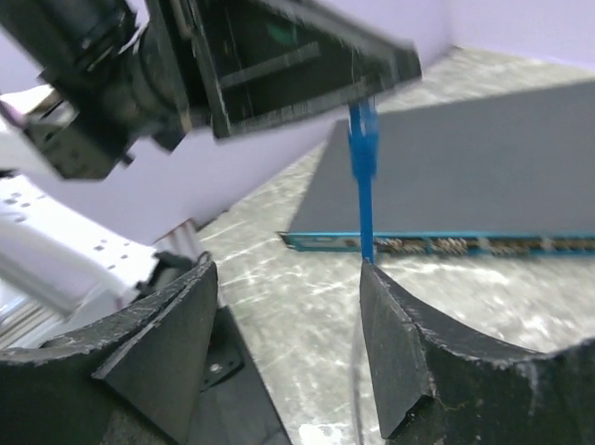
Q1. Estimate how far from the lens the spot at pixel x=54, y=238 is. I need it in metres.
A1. Approx. 0.448 m

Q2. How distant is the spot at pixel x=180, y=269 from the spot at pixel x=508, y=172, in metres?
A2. Approx. 0.448 m

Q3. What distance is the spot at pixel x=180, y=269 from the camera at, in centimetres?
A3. Approx. 51.9 cm

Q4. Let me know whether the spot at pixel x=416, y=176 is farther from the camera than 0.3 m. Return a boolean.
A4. True

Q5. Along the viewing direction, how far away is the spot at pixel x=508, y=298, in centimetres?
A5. Approx. 44.1 cm

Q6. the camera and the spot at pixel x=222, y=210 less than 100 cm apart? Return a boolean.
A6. True

